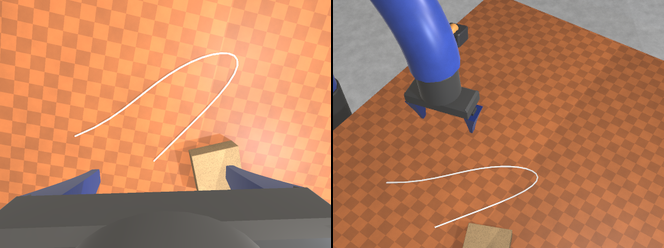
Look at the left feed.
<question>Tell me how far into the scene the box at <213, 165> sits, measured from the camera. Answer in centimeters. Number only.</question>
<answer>36.7</answer>
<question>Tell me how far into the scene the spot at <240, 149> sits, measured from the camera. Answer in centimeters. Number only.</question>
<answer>40.2</answer>
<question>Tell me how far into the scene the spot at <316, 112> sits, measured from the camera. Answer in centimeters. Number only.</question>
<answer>39.3</answer>
